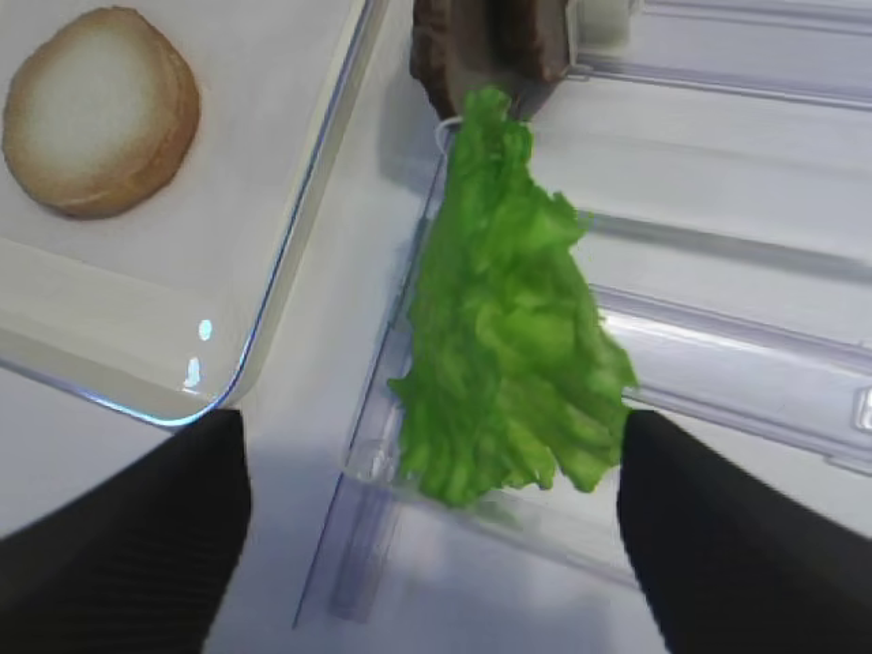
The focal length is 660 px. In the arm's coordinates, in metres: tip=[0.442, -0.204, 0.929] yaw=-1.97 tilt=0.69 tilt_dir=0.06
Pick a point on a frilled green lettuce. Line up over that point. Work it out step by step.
Frilled green lettuce: at (504, 312)
Going straight down, the gripper lands at: (506, 482)
Offset right in the image ≈ 0.002 m
Offset up in the image ≈ 0.042 m
Image right, in the arm's axes = (cos(yaw), sin(yaw)) = (cos(-1.97), sin(-1.97)) = (-0.389, -0.921)
Image up, in the arm's axes = (-sin(yaw), cos(yaw)) = (0.921, -0.389)
Move = offset right × image right + offset up × image up = 0.002 × (-0.389, -0.921) + 0.042 × (0.921, -0.389) = (0.038, -0.018) m
New position = tip + move = (0.442, -0.204) + (0.038, -0.018) = (0.480, -0.222) m
Length of the move = √(0.038² + (-0.018)²) = 0.042 m
Lined up before moving (within 0.02 m)? 0.042 ≥ 0.02, so no
